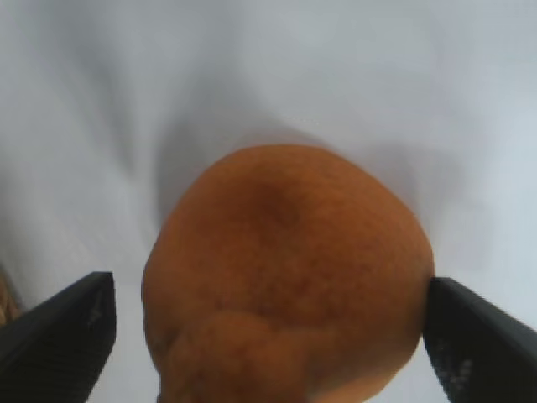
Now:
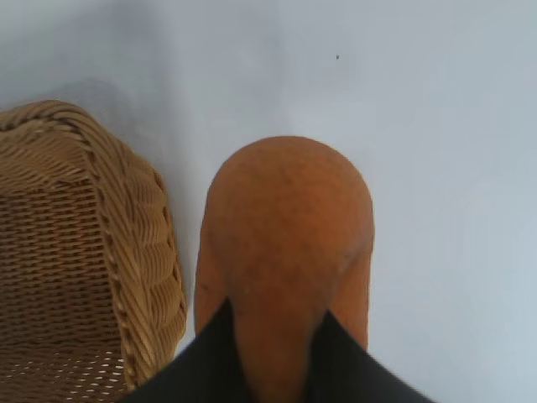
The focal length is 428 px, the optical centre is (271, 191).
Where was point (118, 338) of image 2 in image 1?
out of view
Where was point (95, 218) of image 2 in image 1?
out of view
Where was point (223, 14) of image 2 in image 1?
out of view
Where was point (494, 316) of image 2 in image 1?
out of view
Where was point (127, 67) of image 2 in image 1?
out of view
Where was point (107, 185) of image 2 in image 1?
out of view
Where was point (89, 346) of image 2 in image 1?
out of view
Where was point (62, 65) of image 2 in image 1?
out of view
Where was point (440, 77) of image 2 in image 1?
out of view
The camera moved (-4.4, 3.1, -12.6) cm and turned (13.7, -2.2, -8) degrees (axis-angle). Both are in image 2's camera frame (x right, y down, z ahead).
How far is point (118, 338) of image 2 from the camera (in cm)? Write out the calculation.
Match in image 1: out of view, so can't triangulate
Depth by eye ≈ 31.2 cm
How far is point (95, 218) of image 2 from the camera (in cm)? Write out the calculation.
Match in image 1: out of view, so can't triangulate
Depth by eye ≈ 31.5 cm
